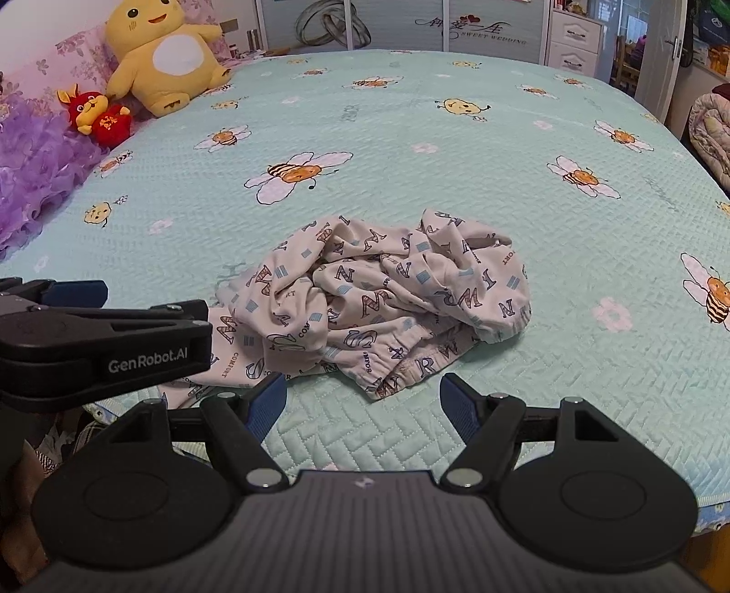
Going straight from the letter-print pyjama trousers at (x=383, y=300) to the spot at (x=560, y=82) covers 1234 millimeters.
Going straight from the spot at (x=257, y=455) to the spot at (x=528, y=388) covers 278 millimeters.
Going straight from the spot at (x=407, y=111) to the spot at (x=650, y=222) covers 563 millimeters.
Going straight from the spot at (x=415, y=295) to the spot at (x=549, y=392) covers 156 millimeters.
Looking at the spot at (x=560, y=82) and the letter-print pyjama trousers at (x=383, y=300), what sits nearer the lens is the letter-print pyjama trousers at (x=383, y=300).
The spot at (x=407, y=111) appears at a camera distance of 693 millimeters.
